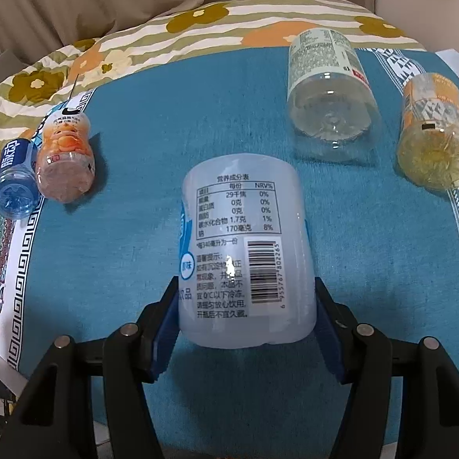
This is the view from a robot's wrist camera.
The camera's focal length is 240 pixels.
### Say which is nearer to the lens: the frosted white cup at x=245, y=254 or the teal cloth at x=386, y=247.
the frosted white cup

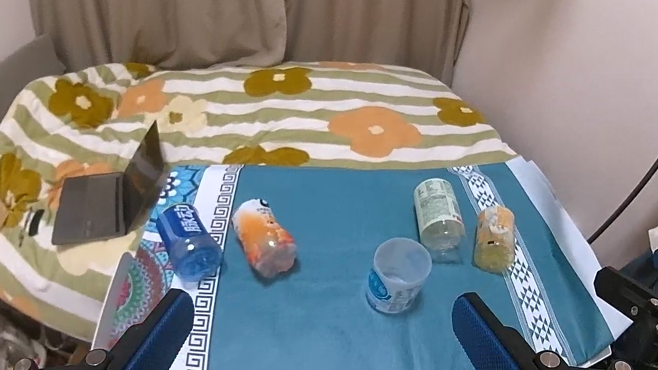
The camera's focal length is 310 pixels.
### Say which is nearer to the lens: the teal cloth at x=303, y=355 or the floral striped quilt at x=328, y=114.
the teal cloth

